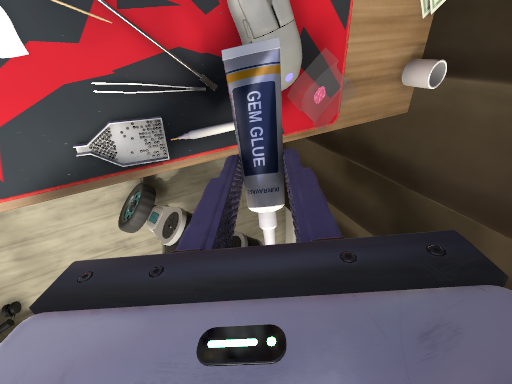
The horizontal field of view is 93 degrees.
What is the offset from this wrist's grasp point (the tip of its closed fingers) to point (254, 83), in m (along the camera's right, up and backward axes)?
(-0.007, 0.065, 0.010)

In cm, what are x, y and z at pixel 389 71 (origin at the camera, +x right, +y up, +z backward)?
(21.6, 19.5, -39.3)

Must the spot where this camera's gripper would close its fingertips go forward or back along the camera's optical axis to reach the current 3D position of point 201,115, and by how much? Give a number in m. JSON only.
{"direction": "forward", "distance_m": 0.086}

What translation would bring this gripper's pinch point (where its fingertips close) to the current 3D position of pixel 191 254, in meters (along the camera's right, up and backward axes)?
(-0.027, -0.044, 0.126)

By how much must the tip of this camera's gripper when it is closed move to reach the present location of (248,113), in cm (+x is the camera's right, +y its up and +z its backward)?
(-1.2, 4.0, 1.2)

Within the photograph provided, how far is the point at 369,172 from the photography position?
764mm

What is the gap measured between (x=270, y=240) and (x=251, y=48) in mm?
160

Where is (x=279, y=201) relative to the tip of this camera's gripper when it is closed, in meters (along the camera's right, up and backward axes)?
(0.013, -0.031, 0.015)

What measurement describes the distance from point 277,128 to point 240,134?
30 millimetres

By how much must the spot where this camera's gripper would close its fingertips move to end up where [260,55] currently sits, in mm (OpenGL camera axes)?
(-2, 90, 7)

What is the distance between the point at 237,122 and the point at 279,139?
0.124 feet

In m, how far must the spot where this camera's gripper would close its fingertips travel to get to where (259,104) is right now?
0.049

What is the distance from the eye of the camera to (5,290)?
1.018m

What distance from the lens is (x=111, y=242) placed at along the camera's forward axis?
1.124 meters

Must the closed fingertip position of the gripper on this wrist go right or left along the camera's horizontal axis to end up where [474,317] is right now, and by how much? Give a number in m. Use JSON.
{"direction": "right", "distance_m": 0.039}

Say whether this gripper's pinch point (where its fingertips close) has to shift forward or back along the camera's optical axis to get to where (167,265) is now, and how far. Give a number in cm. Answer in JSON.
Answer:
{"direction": "back", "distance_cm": 12.9}

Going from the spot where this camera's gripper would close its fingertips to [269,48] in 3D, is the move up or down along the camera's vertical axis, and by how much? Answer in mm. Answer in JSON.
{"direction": "up", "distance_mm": 95}

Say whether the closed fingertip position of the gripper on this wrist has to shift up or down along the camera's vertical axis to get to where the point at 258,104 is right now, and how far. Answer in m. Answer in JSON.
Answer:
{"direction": "up", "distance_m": 0.047}

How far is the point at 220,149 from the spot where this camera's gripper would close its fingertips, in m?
0.132

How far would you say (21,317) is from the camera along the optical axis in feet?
3.621
